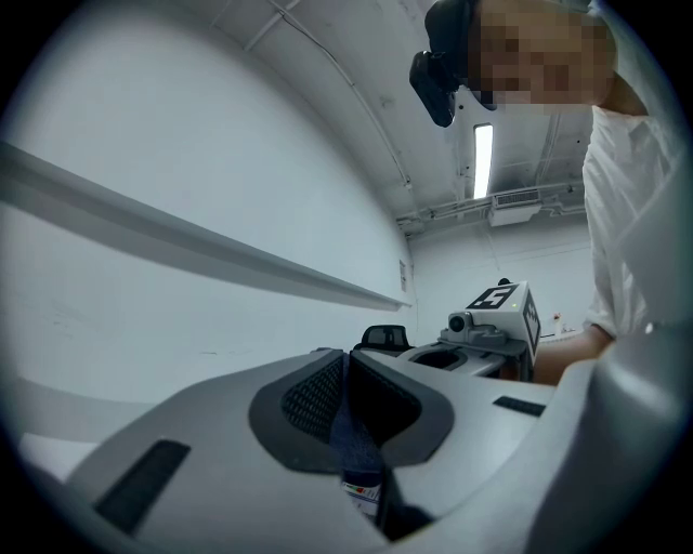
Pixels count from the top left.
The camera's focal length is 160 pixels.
Q1. What's the spatial distance between pixel (455, 155) and pixel (399, 183)?
[1] 92 cm
[2] 238 cm
[3] 148 cm
A1. 1

Q2. How far does the camera sit from pixel (435, 245)?
[1] 543 cm
[2] 319 cm
[3] 188 cm
[4] 922 cm
A2. 2

Q3. Depth to pixel (460, 280), please.
[1] 275 cm
[2] 144 cm
A3. 1

